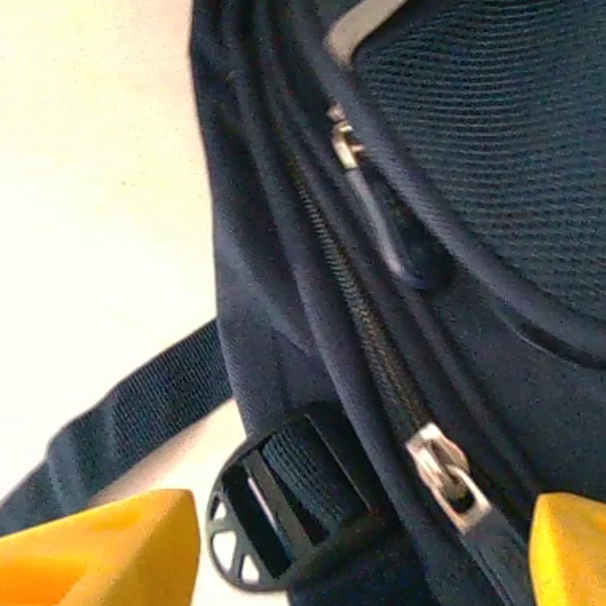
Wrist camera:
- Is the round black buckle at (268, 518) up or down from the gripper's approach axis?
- Down.
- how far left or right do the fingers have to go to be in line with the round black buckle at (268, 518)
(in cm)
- Left 2.0 centimeters.
